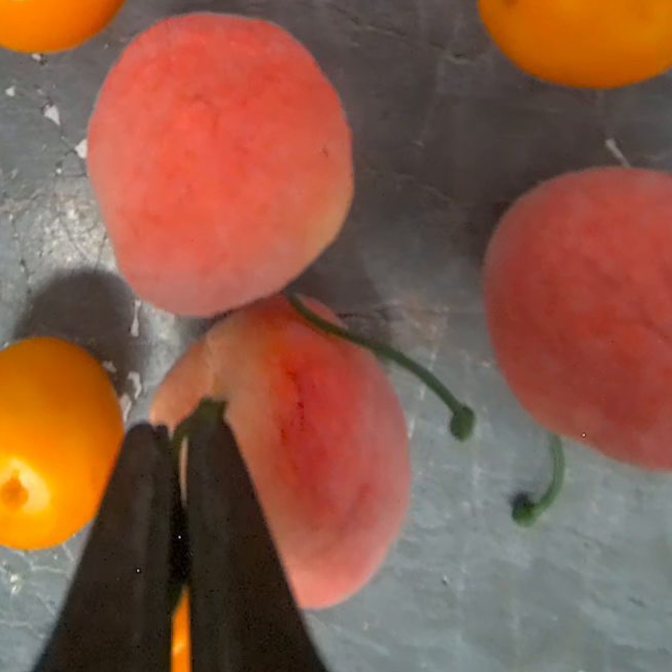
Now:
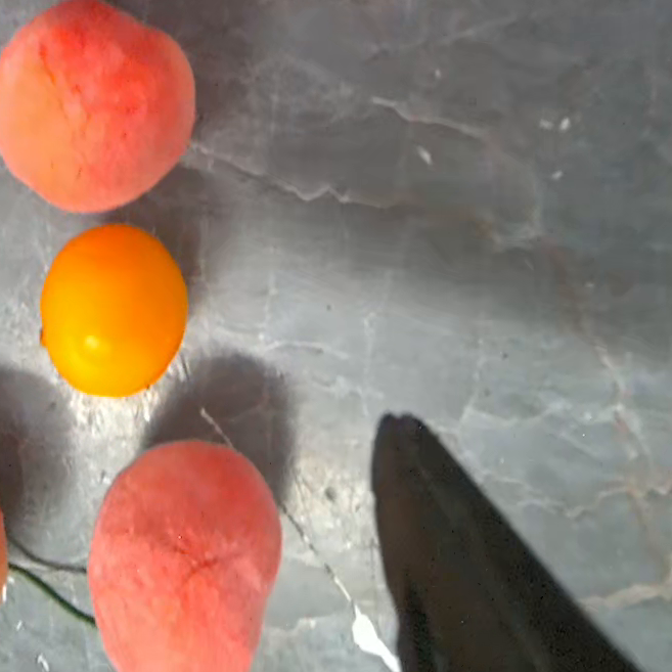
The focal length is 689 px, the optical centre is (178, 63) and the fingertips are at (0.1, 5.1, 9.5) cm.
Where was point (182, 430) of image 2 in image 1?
[576, 161]
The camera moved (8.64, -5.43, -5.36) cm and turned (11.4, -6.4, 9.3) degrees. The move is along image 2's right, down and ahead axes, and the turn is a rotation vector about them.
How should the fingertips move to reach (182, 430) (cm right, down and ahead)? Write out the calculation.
Same point in image 1: (576, 161)
Lens distortion: small
Without the rotation = (576, 161) rotated by (-11.4, 6.4, -9.3) degrees = (730, 238)
Shift in x = 730 - 182 = 548 px
Pixels from centre = 730 - 178 = 552 px
Depth = (focal length · move right - pixels from centre · move ahead) / shift = (689 · 8.64 - 552 · (-5.36)) / 548 = (5952.96 - (-2958.72)) / 548 = 8911.68 / 548 = 16.3 cm
Right of the camera ≈ 0.1 cm
Down from the camera ≈ 8.1 cm
From the fingertips = (right, down, depth) - fingertips = (0.1, 8.1, 16.3) - (0.1, 5.1, 9.5) = (0.0, 3.0, 6.8) cm
Between the fingers? no
